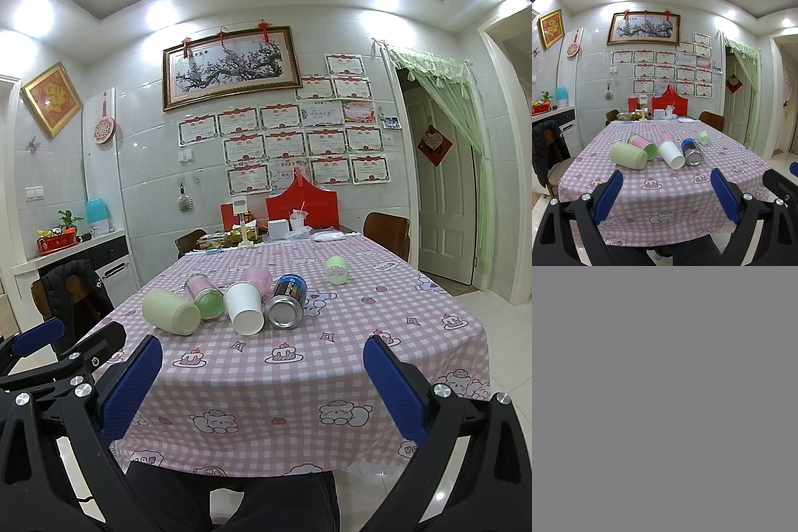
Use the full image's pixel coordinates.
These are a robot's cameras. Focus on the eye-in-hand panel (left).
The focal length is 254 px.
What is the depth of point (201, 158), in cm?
156.7
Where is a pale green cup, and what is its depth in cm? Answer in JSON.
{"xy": [170, 311], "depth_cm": 42.3}
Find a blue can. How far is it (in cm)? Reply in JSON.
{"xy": [286, 300], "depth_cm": 41.1}
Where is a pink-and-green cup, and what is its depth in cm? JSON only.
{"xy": [204, 295], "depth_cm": 48.2}
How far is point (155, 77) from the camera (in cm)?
138.4
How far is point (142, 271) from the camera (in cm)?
182.2
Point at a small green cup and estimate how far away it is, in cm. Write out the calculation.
Position in the image: (334, 268)
Opposite edges: (323, 273), (348, 268)
Size in pixels = sqrt((348 - 323)^2 + (273 - 268)^2) = 25 px
Real size: about 6.0 cm
Depth = focal length * real size / size in pixels = 254 * 6.0 / 25 = 61.0 cm
